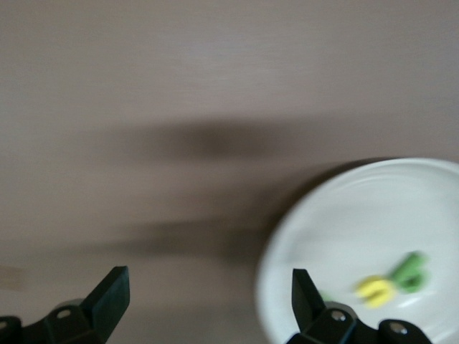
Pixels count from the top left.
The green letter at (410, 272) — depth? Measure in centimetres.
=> 22.3 cm
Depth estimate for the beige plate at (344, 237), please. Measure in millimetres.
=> 220 mm
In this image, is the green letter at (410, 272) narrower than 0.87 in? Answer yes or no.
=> no
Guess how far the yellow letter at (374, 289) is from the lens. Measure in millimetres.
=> 225 mm
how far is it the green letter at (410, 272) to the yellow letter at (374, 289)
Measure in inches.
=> 1.2 in
